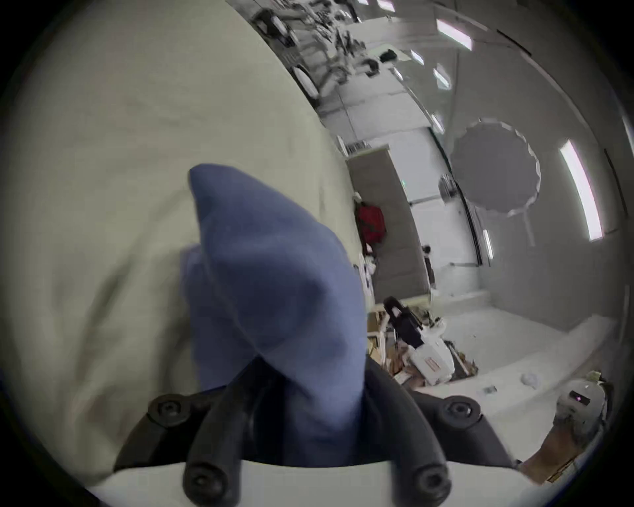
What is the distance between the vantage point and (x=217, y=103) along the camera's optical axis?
0.220 m

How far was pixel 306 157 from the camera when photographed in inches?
24.09

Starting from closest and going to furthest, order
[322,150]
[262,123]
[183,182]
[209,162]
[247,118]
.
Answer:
[183,182] < [209,162] < [247,118] < [262,123] < [322,150]

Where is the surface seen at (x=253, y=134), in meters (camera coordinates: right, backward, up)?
(-0.129, -0.316, 0.242)

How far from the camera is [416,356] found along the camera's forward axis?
1.087ft

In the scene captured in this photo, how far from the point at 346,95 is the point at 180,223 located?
3.982 m

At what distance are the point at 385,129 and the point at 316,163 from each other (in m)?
2.442

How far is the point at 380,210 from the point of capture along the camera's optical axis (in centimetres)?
114.6

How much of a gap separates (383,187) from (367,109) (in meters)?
2.441

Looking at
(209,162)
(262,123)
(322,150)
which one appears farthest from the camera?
(322,150)

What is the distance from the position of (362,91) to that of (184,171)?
12.928 ft

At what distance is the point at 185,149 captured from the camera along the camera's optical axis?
0.550 feet

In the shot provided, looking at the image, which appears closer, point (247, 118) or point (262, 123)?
point (247, 118)

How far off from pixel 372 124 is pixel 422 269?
258.1cm

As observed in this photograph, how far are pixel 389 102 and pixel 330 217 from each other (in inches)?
125.83

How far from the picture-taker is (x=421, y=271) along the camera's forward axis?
102.2 centimetres

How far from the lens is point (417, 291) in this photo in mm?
1006

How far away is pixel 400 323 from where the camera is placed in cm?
40.4

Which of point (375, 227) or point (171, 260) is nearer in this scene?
point (171, 260)

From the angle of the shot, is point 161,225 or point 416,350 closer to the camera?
point 161,225

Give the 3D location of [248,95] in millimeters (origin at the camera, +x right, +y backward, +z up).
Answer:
(-160, -317, 373)

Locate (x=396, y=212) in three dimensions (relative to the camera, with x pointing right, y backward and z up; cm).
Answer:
(51.2, -112.6, 26.8)

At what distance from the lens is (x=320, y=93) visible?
1.916 metres
